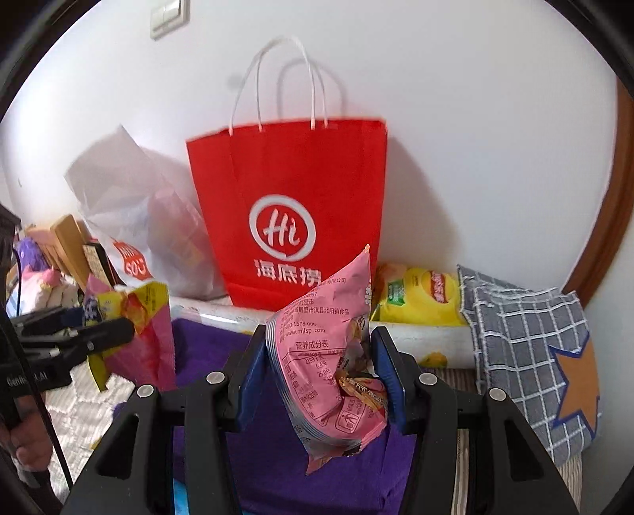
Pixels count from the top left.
[request] Say the depth of pixel <239, 257>. Use inches.
[reply] Along the camera's viewing axis, pixel <239, 257> is 12.7in out.
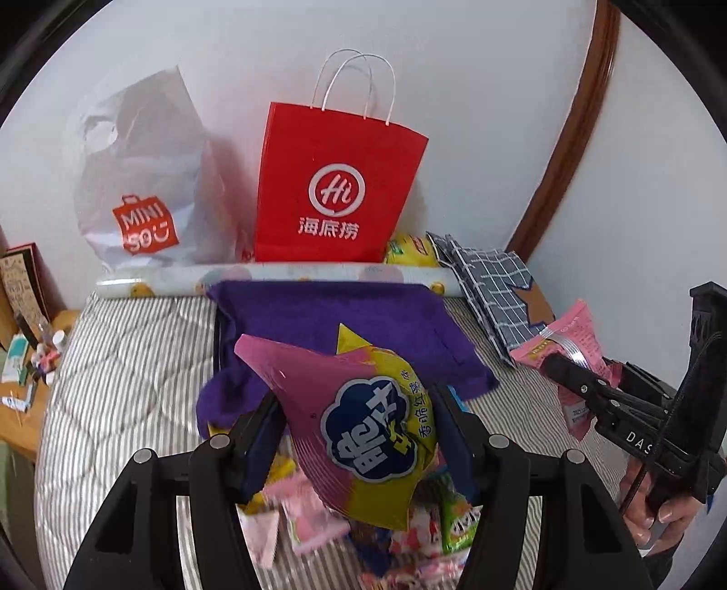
[request] Say the depth of pixel <475, 454>. Use inches.
[reply] Along the camera's viewing axis, pixel <475, 454> is 2.6in out.
